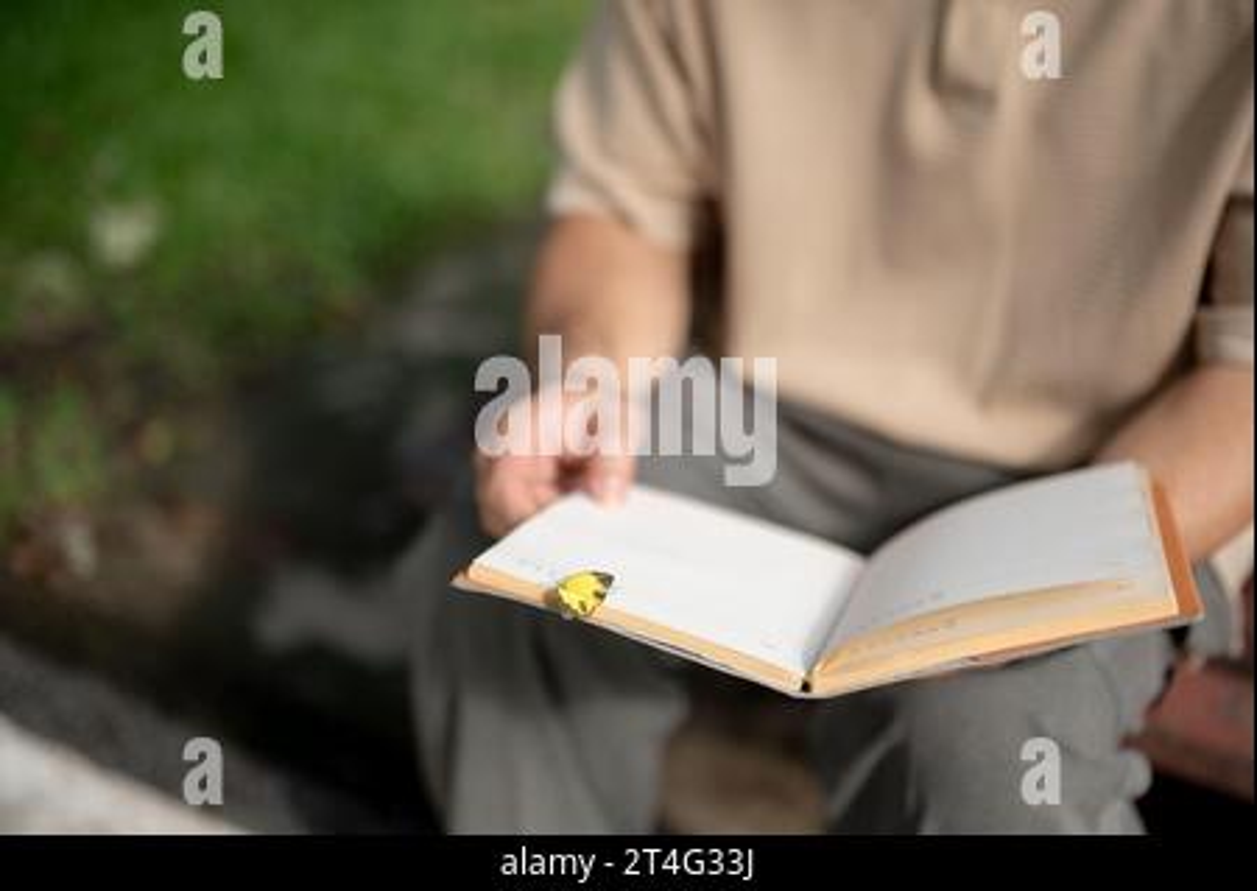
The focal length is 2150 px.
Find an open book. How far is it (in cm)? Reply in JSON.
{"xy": [858, 599], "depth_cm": 102.5}
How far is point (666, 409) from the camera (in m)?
1.205
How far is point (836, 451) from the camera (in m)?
1.199
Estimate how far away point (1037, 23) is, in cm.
108.0
